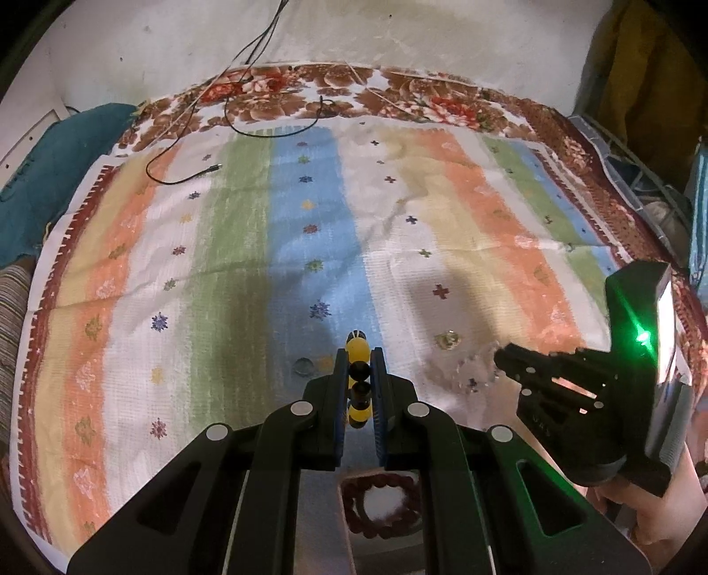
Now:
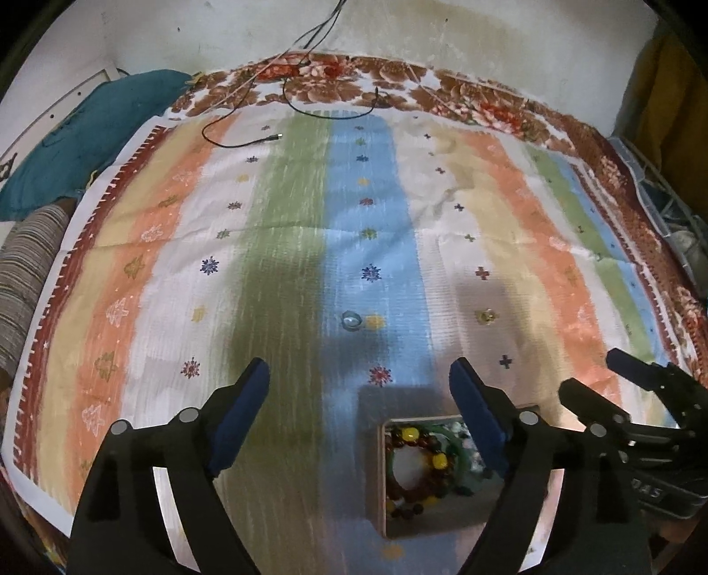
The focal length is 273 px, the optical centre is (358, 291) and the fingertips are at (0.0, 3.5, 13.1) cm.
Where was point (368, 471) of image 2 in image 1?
[341, 514]
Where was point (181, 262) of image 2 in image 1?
[133, 321]
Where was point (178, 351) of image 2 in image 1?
[146, 414]
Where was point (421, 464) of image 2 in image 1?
[393, 502]
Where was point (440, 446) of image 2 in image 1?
[413, 482]
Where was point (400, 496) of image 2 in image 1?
[375, 533]
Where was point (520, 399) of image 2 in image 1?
[492, 422]
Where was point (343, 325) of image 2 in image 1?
[295, 372]
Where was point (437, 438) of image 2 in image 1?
[410, 476]
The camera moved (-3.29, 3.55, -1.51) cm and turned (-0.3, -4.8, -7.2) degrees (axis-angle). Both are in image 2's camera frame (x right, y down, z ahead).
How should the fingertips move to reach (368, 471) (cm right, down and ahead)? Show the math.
Same point in image 1: (341, 514)
Lens distortion: too large to triangulate
Depth ≈ 19.6 cm
Right of the camera ≈ 0.9 cm
Down from the camera ≈ 15.4 cm
From the fingertips = (right, down, depth) - fingertips = (0.9, 15.4, 19.6) - (0.0, 3.5, 13.1) = (0.9, 11.9, 6.5) cm
Would closing now pinch that exact spot? no
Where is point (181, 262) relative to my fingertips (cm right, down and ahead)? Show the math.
Same point in image 1: (133, 321)
Lens distortion: too large to triangulate
Depth ≈ 27.7 cm
Right of the camera ≈ -21.4 cm
Down from the camera ≈ -3.5 cm
From the fingertips = (right, down, depth) - fingertips = (-21.4, -3.5, 27.7) - (0.0, 3.5, 13.1) = (-21.4, -7.0, 14.6) cm
Would closing now pinch that exact spot? no
